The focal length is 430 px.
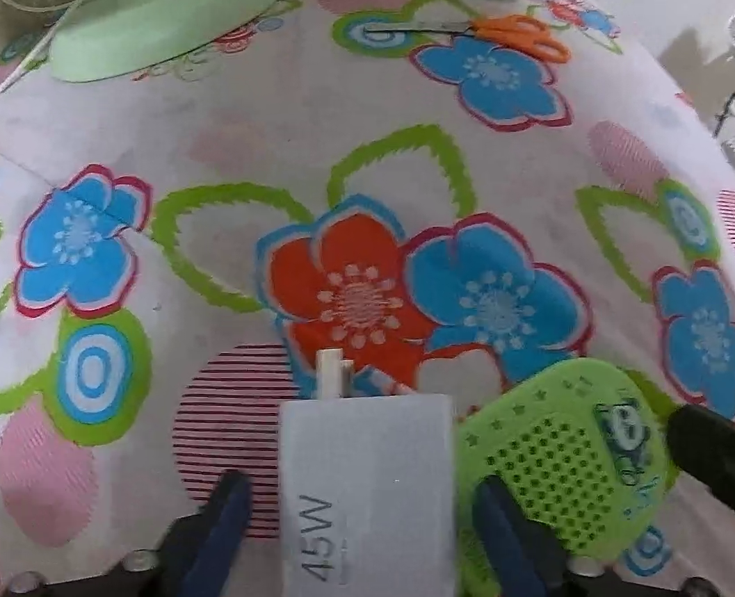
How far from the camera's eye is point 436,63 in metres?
0.203

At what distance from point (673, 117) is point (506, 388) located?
0.780 feet

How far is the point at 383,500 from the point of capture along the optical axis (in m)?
0.094

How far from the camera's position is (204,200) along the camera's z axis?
0.160m

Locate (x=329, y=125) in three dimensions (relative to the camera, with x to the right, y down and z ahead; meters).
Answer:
(-0.016, -0.077, 0.179)

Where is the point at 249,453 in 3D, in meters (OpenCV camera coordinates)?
(-0.037, 0.048, 0.124)

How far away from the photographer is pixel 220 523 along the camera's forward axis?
8.2cm

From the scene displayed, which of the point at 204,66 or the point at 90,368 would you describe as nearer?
the point at 90,368

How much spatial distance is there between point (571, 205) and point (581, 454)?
10.6cm

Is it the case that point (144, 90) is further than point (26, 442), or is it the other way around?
point (144, 90)

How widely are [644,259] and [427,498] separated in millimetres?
147

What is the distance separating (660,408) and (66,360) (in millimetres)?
232

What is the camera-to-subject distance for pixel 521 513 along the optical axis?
0.283 feet

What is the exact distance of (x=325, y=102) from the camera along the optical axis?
18.5 centimetres

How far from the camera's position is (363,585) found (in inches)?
3.40

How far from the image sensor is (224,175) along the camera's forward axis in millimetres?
165

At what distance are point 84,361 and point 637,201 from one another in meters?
0.251

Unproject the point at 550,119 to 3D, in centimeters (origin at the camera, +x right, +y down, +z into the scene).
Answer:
(9.3, -9.6, 19.3)

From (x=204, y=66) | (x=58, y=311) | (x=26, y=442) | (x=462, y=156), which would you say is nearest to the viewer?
(x=26, y=442)

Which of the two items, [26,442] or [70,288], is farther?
[70,288]

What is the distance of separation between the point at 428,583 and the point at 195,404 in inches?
3.57

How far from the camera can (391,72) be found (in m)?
0.197

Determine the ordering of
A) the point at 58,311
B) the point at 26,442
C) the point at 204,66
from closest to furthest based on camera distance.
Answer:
the point at 26,442
the point at 58,311
the point at 204,66
